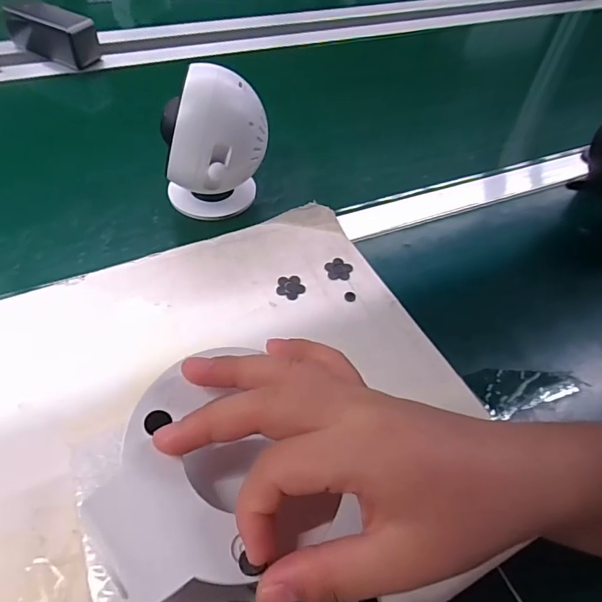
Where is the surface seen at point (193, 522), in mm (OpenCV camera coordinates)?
(-40, 83, 174)

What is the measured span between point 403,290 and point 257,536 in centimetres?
30.4

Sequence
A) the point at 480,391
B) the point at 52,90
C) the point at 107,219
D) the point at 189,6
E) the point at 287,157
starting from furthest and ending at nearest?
the point at 189,6 → the point at 52,90 → the point at 287,157 → the point at 107,219 → the point at 480,391

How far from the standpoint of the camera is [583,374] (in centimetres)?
39.6

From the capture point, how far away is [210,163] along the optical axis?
0.42 meters

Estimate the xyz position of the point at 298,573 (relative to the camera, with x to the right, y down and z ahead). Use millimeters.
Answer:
(-1, 95, 161)

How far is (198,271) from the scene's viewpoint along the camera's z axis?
0.42 metres

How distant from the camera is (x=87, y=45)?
2.134ft

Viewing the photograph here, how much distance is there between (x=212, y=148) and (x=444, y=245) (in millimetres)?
257

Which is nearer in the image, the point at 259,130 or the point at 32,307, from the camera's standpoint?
the point at 32,307

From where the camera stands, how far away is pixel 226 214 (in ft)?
1.60

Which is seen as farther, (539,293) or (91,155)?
(91,155)

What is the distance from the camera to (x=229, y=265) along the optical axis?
1.419 feet

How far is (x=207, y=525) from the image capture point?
173mm

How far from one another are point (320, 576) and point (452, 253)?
391 mm

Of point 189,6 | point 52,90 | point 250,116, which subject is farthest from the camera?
point 189,6

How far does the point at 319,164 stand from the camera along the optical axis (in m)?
0.56

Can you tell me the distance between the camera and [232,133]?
41.1 cm

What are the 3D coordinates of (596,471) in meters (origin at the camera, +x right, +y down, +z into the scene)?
(0.119, 0.068, 0.186)

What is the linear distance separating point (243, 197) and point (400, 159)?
0.22 meters

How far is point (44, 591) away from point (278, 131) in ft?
1.74

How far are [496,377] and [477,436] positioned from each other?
0.23 m
